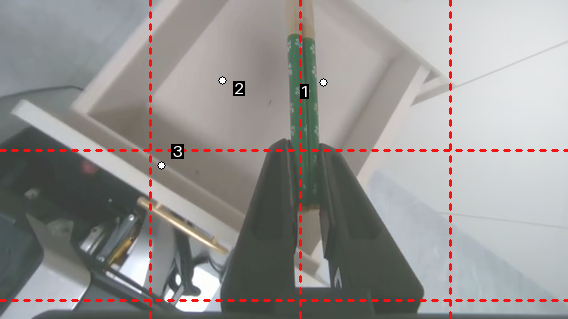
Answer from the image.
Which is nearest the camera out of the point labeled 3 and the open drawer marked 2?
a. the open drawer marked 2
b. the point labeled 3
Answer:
b
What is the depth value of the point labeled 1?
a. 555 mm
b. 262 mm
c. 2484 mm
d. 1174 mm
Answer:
a
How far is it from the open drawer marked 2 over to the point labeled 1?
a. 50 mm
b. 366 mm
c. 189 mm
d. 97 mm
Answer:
c
